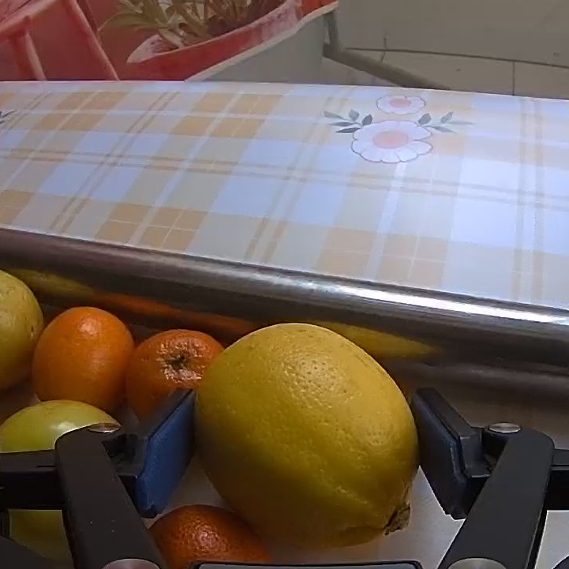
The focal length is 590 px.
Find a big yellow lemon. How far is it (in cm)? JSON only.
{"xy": [309, 434], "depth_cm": 11.2}
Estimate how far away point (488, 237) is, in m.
0.228
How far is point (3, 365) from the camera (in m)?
0.186
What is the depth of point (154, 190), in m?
0.277
